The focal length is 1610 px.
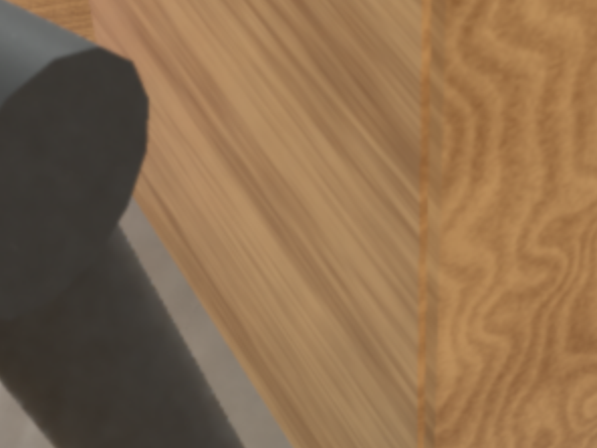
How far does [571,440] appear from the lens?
749 mm

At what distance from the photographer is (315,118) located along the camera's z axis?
65.1cm

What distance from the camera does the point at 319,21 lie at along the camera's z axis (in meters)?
0.602

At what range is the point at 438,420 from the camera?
2.216ft

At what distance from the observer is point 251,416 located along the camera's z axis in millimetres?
928

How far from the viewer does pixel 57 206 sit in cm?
34.5

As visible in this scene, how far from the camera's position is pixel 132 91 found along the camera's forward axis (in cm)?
34.9

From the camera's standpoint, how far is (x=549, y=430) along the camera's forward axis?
73.1cm

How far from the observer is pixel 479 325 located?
0.641 metres
